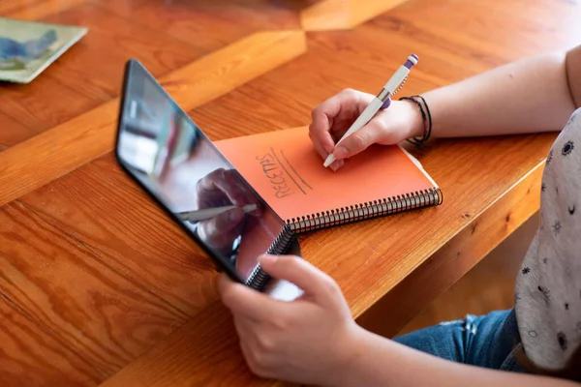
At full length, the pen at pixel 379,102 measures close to 14.4 centimeters.
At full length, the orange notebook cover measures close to 22.8 centimeters.
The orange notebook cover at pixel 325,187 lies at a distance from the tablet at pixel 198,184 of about 19.5 centimeters.
